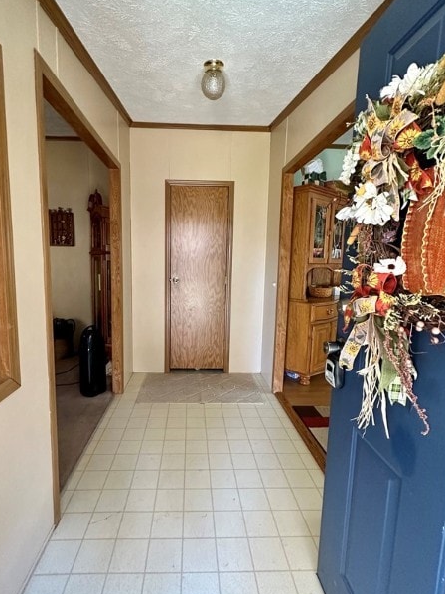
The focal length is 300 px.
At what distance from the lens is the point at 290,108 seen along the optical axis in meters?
2.59

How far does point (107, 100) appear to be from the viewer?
2297 mm

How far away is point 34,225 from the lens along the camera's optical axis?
4.18 ft

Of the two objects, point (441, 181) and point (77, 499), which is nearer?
point (441, 181)

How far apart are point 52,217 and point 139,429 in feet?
8.96

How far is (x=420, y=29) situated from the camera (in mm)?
824

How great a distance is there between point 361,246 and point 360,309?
20 cm

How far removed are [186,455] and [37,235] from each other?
1.67 meters

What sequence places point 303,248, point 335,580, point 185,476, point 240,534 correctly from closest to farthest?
point 335,580
point 240,534
point 185,476
point 303,248

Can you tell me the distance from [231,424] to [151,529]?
1084mm

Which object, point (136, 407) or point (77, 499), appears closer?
point (77, 499)

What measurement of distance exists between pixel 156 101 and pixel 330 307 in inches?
99.1

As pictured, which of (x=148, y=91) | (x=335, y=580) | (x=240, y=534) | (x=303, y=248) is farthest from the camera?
(x=303, y=248)

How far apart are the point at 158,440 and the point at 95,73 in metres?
2.59

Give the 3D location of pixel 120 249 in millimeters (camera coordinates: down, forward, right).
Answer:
(-445, 2774, -969)

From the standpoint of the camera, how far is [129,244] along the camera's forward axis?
3.10 metres

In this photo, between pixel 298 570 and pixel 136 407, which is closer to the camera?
pixel 298 570

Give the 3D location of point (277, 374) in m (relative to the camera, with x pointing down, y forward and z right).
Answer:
(0.77, 3.06, 0.53)

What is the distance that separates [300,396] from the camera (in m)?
3.02

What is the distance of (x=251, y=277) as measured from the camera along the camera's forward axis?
133 inches

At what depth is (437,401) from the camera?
748 mm

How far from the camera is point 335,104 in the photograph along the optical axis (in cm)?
195

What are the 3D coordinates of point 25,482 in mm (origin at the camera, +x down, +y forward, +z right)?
(761, 1184, -815)
